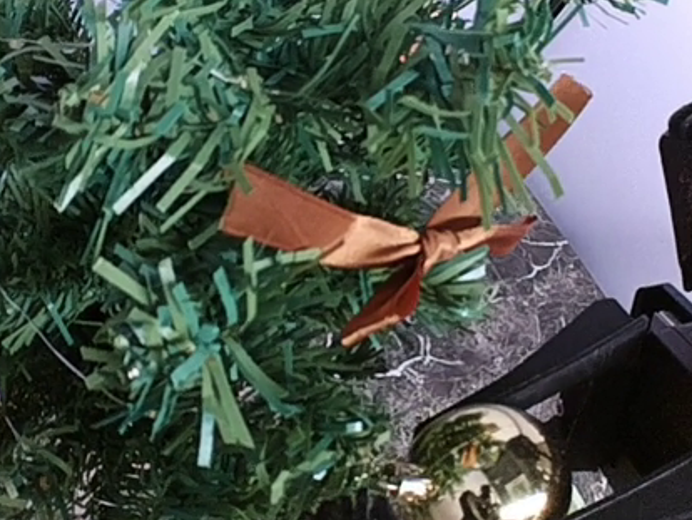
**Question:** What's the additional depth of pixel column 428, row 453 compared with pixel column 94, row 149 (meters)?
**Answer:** Approximately 0.063 meters.

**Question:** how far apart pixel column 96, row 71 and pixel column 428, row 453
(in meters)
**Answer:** roughly 0.117 meters

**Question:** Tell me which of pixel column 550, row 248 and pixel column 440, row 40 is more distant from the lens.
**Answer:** The farther one is pixel column 550, row 248.

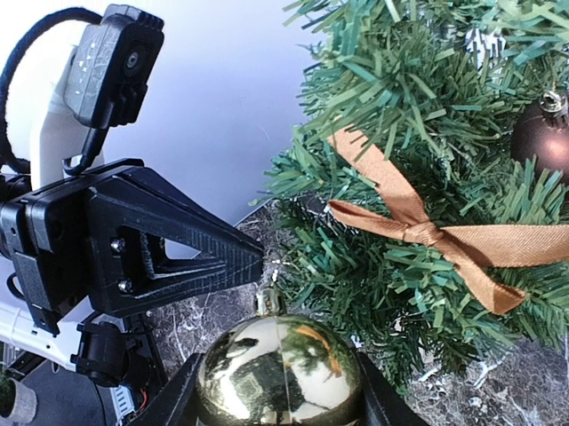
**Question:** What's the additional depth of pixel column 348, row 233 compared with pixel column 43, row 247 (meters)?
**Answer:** Approximately 0.035 meters.

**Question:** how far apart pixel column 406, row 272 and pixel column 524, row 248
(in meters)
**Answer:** roughly 0.040 meters

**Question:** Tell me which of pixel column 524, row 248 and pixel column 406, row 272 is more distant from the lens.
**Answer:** The farther one is pixel column 406, row 272.

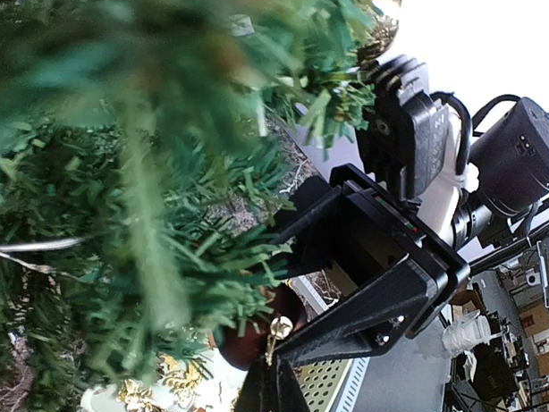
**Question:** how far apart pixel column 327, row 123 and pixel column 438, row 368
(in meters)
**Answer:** roughly 0.906 meters

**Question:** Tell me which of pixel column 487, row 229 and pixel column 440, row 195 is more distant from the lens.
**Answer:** The farther one is pixel column 487, row 229.

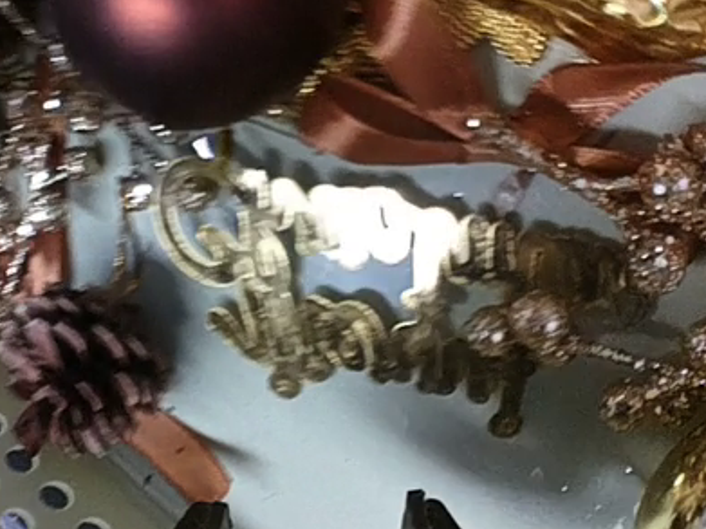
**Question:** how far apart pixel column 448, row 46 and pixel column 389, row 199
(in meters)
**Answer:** roughly 0.032 meters

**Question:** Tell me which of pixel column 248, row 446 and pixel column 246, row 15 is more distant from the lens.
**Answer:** The farther one is pixel column 248, row 446.

